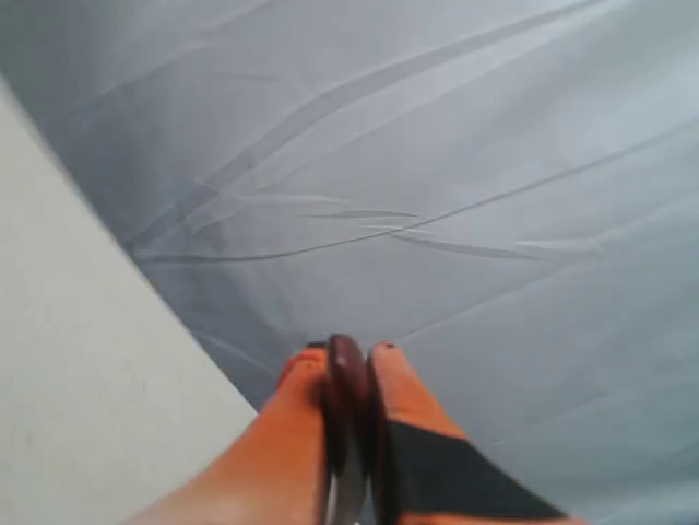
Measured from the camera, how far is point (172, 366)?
428 mm

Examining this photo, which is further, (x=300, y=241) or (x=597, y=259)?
(x=597, y=259)

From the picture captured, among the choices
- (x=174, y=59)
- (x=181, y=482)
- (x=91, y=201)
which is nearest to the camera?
(x=181, y=482)

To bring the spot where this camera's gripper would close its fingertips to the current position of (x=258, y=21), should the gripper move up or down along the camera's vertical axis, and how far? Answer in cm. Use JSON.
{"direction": "up", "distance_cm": 22.0}

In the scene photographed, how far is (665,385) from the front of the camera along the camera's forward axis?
0.731 m

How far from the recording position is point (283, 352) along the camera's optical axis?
2.159ft

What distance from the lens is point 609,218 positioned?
1.980ft

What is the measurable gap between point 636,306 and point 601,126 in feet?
0.811

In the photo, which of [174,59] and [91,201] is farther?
[91,201]

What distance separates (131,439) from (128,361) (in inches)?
2.13

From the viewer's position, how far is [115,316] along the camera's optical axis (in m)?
0.386

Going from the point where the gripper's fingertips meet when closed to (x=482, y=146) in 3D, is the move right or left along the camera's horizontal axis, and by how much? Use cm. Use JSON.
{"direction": "right", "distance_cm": 13.5}

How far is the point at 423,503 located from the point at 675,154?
62.3 centimetres

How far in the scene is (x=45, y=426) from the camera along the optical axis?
11.50 inches

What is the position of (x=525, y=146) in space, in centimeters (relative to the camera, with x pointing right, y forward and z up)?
(18.2, 55.3, 9.4)

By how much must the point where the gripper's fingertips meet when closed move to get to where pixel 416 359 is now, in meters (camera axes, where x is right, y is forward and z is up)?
(0.085, 0.559, -0.121)

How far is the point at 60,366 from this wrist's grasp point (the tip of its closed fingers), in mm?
266

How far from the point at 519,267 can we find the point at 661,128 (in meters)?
0.202

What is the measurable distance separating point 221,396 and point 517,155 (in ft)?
1.228

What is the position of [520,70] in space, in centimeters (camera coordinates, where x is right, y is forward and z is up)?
(16.4, 51.5, 15.9)

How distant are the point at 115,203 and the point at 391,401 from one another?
1.699ft

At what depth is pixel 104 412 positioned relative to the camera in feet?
1.109

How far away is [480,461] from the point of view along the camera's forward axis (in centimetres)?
7.5

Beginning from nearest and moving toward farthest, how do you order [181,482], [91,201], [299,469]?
[299,469] → [181,482] → [91,201]

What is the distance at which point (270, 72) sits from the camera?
495 millimetres

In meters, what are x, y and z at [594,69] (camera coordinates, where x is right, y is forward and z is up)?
(0.237, 0.521, 0.162)

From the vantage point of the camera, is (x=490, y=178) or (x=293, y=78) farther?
(x=490, y=178)
